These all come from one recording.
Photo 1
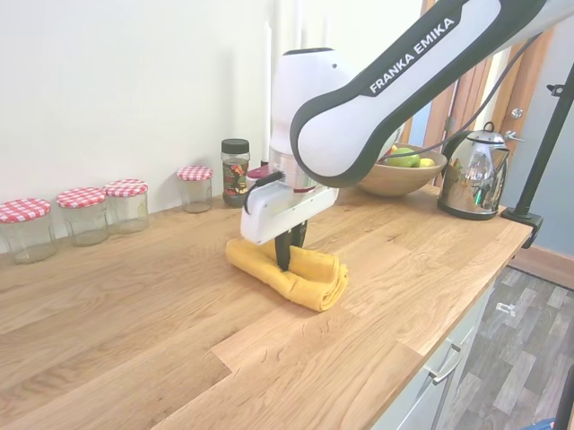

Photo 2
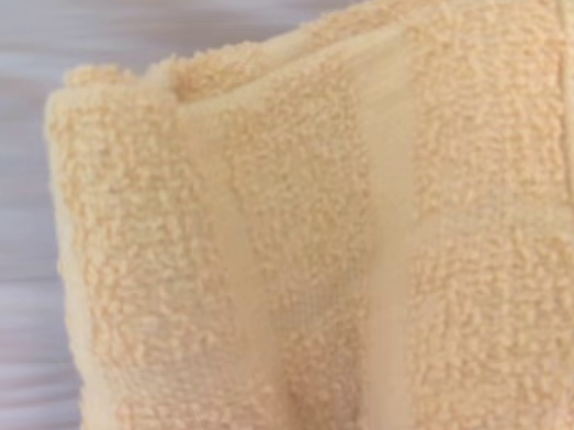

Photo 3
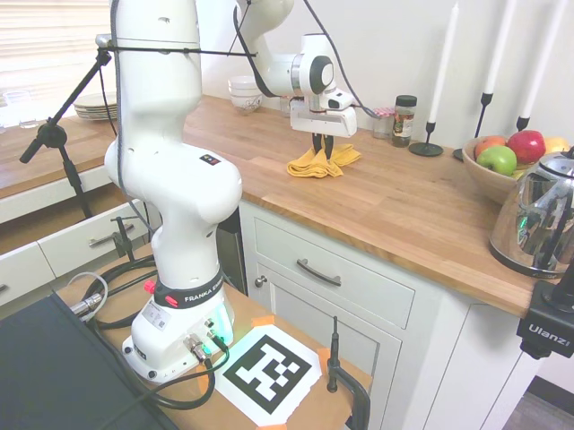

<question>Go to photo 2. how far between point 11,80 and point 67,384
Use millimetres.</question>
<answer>76 millimetres.</answer>
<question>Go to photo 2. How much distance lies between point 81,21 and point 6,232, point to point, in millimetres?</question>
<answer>57 millimetres.</answer>
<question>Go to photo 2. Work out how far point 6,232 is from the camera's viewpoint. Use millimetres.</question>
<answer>160 millimetres.</answer>
